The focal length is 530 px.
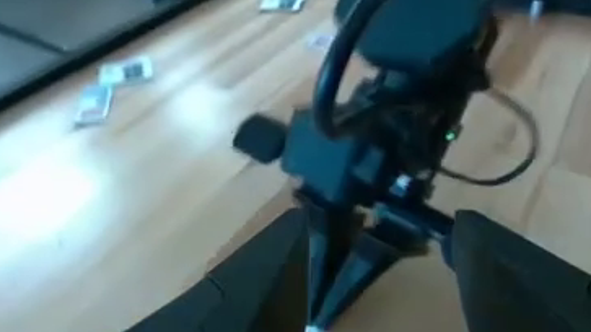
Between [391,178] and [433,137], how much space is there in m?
0.040

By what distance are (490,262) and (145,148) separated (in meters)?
0.441

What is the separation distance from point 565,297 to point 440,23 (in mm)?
171

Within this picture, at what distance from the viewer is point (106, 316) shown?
0.353m

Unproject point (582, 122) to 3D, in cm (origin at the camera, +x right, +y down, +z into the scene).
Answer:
(26.1, -3.9, 45.7)

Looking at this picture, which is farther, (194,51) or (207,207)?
(194,51)

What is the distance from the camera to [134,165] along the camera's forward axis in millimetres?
473

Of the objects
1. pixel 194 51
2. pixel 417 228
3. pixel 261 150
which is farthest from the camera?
pixel 194 51

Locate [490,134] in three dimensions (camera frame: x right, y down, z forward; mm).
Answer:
(175, -28, 458)

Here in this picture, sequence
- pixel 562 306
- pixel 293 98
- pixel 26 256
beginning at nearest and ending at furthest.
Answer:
pixel 562 306 → pixel 26 256 → pixel 293 98

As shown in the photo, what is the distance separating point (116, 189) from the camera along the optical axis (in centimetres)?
45.0

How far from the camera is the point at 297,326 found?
3.54 inches

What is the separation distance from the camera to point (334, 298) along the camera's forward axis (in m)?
0.325

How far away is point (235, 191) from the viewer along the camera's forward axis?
1.427 ft

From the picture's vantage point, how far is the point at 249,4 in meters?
0.732

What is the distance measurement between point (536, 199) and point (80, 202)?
14.18 inches

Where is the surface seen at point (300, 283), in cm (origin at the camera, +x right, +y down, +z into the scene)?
(0.1, 2.0, 9.0)

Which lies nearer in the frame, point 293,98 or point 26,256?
point 26,256

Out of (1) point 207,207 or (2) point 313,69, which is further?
(2) point 313,69

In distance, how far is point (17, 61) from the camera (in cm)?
258.5

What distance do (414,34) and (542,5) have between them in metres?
0.509

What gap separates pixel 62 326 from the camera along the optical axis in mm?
350

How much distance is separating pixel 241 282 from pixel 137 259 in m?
0.336
